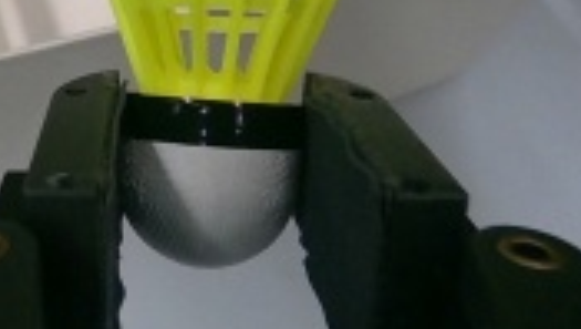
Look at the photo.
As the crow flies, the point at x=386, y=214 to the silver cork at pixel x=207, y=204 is 2.5 centimetres.
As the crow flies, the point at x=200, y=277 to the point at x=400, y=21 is 13.3 centimetres.
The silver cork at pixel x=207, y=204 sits 9.1 centimetres from the camera.
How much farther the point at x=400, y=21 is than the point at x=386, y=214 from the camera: 18.0 centimetres.
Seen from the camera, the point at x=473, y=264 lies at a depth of 7.3 centimetres.
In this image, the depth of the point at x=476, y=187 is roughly 34.8 centimetres.
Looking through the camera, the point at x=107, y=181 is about 7.3 centimetres away.
